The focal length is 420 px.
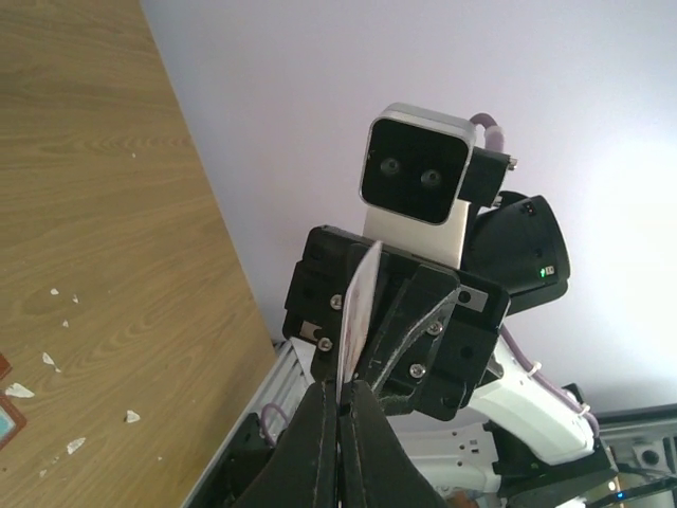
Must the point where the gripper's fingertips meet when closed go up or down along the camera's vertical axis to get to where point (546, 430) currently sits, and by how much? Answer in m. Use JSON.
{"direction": "down", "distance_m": 0.126}

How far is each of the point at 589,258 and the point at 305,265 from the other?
2.099 ft

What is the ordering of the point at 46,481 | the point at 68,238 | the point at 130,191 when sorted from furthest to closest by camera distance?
the point at 130,191, the point at 68,238, the point at 46,481

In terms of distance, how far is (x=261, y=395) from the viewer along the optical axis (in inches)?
26.75

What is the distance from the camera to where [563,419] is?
381mm

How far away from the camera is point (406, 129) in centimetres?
16.8

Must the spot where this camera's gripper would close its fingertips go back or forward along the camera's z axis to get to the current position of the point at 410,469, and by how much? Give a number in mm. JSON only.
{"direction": "back", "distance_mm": 37}

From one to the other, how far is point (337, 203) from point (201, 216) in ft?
0.741

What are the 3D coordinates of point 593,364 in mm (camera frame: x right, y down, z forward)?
(458, 189, 732)

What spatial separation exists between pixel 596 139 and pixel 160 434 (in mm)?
714

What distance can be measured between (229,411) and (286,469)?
580 mm

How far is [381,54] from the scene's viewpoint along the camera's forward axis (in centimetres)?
63.6

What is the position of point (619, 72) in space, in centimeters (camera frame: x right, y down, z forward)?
(40.4, -26.6, 58.7)

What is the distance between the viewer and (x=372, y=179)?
18.3cm

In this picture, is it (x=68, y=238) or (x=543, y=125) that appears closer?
(x=68, y=238)

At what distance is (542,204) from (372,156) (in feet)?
0.434

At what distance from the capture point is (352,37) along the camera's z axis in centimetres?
63.7

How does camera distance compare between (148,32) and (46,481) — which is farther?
(148,32)

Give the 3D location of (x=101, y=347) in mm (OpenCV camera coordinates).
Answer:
(-238, 90, 414)

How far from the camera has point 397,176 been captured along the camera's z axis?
17.9cm

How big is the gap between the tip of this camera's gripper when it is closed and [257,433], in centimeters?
59.1

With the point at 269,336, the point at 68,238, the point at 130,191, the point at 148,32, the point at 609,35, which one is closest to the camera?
the point at 68,238

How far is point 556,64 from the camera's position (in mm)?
597

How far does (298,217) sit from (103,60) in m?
0.361

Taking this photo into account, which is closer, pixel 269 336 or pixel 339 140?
pixel 339 140

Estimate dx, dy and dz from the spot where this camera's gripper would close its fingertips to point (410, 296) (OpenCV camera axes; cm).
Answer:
(2.7, -2.0, 6.3)

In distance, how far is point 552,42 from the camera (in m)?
0.590
